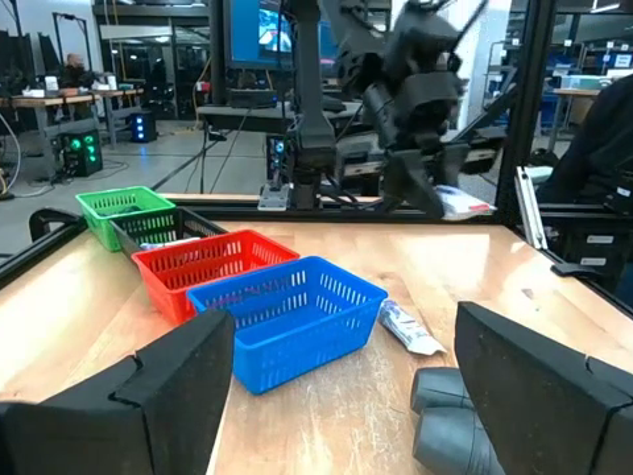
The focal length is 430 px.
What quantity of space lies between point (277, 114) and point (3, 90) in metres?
3.234

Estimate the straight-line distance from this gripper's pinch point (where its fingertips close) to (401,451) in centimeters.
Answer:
22.3

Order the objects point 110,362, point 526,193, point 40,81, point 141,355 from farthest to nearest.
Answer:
point 40,81 → point 526,193 → point 110,362 → point 141,355

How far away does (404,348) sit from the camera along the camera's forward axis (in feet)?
1.314

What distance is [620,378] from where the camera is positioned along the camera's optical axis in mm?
67

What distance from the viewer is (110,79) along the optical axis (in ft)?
12.968

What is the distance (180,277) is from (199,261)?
2.9cm

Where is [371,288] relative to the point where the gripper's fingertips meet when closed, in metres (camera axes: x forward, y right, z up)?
(0.281, 0.043, -0.026)

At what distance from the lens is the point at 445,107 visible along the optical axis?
0.424 m

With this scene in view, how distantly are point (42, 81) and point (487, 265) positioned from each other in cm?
404.2

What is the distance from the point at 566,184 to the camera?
0.889 metres

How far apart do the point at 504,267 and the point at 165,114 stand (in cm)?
444.1

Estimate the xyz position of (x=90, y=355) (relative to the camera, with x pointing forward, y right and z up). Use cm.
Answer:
(37.2, -20.2, -10.5)

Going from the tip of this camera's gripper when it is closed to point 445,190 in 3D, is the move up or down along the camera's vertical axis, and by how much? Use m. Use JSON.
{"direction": "up", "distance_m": 0.066}

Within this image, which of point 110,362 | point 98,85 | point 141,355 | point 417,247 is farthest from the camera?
point 98,85

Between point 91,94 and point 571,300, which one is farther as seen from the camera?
point 91,94

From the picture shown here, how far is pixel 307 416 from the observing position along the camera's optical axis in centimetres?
31.6

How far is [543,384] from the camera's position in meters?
0.072

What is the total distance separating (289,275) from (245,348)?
148 millimetres

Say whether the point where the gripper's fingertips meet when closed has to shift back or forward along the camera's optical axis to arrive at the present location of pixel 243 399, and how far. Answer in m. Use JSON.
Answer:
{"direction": "forward", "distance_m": 0.221}

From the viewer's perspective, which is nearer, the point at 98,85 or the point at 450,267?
the point at 450,267

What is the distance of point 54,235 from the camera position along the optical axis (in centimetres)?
60.9

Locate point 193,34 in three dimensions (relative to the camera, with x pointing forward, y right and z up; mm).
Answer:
(4180, -1221, 1999)

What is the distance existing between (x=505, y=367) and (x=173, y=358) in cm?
6.2

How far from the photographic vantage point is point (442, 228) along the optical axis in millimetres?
733

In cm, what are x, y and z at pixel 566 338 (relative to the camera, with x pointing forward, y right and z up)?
(42.4, 24.6, -9.9)

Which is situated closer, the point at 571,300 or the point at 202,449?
the point at 202,449
